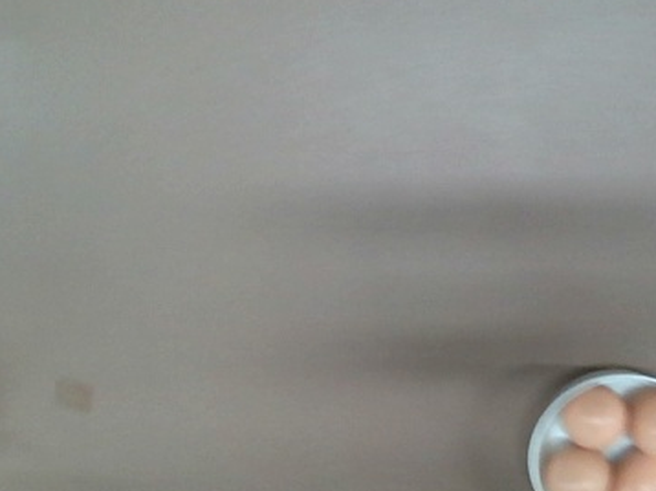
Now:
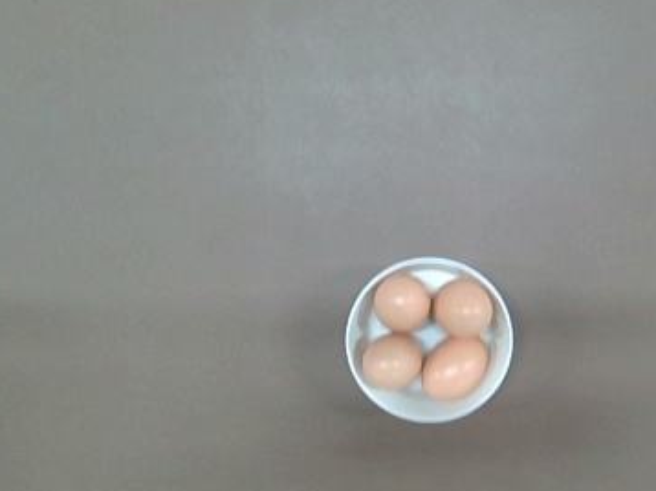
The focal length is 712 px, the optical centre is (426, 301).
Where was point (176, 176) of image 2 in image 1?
[343, 262]
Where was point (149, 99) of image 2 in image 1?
[316, 179]
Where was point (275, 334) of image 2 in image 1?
[444, 429]
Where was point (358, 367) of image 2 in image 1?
[542, 484]
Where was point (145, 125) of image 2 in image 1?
[311, 206]
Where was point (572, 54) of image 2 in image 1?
out of view
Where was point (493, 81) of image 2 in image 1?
out of view
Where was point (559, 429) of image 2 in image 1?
out of view
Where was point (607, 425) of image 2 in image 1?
out of view
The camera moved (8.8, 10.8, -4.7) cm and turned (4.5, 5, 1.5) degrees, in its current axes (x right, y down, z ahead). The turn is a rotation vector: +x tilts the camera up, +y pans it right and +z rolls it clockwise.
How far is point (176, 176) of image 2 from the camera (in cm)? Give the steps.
Match in image 1: (343, 262)
Lens distortion: small
Corrected for the turn = (343, 262) rotated by (-4.5, -5, -1.5) degrees = (279, 321)
Shift in y = 321 - 176 = 145 px
Pixels from centre = 321 - 301 = 20 px
Depth = (focal length · move down - pixels from centre · move ahead) / shift = (712 · 10.8 - 20 · (-4.7)) / 145 = (7689.6 - (-94)) / 145 = 7783.6 / 145 = 53.7 cm
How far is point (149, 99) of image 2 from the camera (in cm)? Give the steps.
Match in image 1: (316, 179)
Lens distortion: small
Corrected for the turn = (316, 179) rotated by (-4.5, -5, -1.5) degrees = (250, 238)
Shift in y = 238 - 99 = 139 px
Pixels from centre = 238 - 301 = -63 px
Depth = (focal length · move down - pixels from centre · move ahead) / shift = (712 · 10.8 - (-63) · (-4.7)) / 139 = (7689.6 - 296.1) / 139 = 7393.5 / 139 = 53.2 cm
